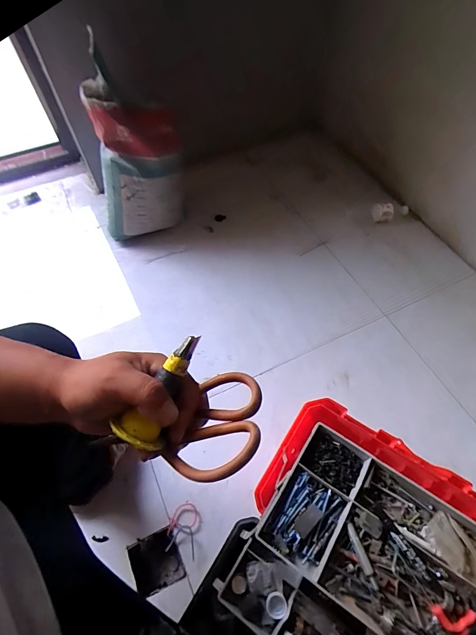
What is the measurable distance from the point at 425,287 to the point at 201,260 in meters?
0.74

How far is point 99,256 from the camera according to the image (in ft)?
4.17

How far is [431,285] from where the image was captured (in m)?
1.09

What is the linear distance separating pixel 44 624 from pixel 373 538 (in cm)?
42.6

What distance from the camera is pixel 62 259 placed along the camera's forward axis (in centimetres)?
131.9

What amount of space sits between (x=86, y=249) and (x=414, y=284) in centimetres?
117.5

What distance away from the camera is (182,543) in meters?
0.74

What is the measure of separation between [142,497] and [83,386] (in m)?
0.66

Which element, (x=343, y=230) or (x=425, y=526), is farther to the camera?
(x=343, y=230)

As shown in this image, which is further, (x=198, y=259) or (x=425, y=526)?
(x=198, y=259)

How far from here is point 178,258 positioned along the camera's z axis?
3.721 feet

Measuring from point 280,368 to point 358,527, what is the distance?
476 millimetres

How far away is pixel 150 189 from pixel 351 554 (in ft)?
3.20

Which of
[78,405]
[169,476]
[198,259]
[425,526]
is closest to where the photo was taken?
[78,405]

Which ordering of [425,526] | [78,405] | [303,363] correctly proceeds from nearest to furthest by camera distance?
[78,405] < [425,526] < [303,363]

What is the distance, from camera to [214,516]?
77.5 centimetres

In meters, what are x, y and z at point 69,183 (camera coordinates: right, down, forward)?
(-0.619, -0.490, 1.225)

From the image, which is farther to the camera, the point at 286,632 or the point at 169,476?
the point at 169,476

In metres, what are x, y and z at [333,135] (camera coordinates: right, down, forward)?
(0.408, -0.780, 1.428)

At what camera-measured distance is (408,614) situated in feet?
1.52

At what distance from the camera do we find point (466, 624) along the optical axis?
441 millimetres

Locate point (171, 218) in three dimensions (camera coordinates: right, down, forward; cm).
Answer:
(-22.5, -33.2, 112.3)

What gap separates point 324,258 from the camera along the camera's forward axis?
3.763 ft
